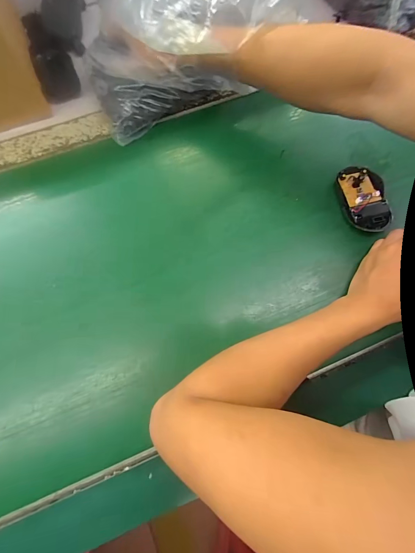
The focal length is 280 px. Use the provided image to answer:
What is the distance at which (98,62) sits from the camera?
0.382m

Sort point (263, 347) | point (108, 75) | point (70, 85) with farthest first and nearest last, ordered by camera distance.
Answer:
point (70, 85) → point (108, 75) → point (263, 347)

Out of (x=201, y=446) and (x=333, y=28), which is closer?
(x=201, y=446)

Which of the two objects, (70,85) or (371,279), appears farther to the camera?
(70,85)

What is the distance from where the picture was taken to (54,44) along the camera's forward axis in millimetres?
438

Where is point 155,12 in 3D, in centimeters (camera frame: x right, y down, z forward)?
(-4.6, -23.4, 24.9)

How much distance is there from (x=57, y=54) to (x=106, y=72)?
0.138m

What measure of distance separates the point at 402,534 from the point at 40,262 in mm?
580

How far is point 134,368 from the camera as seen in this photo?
578mm

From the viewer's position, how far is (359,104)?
0.297 m

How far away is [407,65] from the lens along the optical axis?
26.3 cm

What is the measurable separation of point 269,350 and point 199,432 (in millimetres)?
102

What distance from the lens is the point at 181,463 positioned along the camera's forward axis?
219mm

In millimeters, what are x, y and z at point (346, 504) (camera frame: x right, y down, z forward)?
(69, 114, 140)

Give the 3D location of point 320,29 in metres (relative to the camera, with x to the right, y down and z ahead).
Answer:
(0.116, -0.252, 0.286)

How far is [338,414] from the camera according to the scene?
1.024 ft

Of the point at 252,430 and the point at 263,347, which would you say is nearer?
the point at 252,430

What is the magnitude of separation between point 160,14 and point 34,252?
425 mm

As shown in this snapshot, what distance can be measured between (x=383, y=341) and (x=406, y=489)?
223 millimetres

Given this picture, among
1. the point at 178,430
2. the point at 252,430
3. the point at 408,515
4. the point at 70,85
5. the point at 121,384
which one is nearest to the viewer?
the point at 408,515

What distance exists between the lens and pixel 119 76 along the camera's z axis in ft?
1.247

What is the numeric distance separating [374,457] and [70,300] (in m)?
0.547

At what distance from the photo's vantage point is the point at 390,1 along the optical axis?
1.430ft
